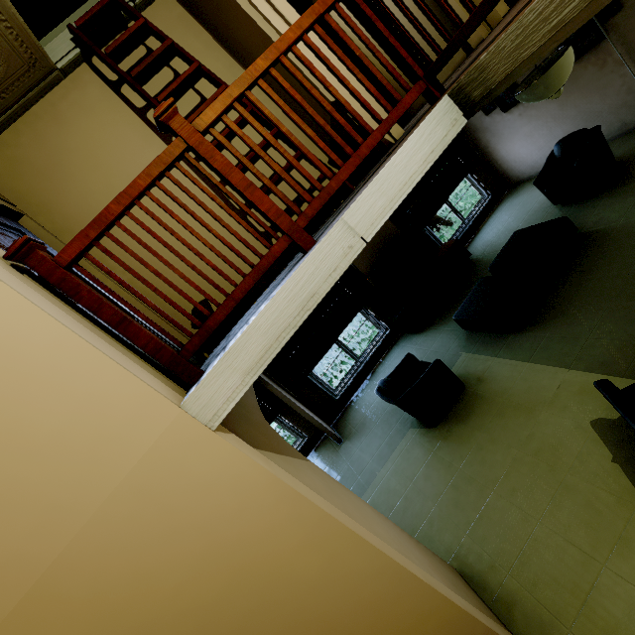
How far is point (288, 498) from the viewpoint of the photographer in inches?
63.4

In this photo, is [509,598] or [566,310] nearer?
[509,598]

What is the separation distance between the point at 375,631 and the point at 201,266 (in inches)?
128

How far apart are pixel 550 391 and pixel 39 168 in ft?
18.7

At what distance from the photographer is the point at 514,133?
688 cm

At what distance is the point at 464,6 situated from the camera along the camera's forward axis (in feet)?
5.45

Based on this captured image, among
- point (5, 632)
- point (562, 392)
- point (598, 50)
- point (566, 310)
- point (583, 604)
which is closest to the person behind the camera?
point (5, 632)

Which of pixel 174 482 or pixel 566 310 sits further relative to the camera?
pixel 566 310

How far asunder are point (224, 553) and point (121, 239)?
3018 millimetres

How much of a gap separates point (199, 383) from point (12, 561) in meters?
1.01

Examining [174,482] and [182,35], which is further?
[182,35]

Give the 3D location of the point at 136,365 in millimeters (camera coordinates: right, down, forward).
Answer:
(-889, 236, 1560)

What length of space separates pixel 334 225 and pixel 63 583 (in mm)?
2039

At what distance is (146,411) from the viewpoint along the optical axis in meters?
1.44

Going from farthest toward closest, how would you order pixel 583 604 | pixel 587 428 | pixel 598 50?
pixel 598 50 > pixel 587 428 > pixel 583 604

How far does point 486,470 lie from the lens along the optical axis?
3422mm

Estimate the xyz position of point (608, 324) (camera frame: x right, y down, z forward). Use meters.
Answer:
(3.18, 0.08, 3.46)

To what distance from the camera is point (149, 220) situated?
3.31m

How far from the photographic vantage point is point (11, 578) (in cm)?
132

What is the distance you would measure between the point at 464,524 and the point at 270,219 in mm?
3478

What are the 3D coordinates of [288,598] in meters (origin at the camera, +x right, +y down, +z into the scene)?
(-0.15, 1.43, 1.61)

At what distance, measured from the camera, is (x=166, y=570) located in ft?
4.82

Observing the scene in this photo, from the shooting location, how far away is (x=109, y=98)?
3.21 m
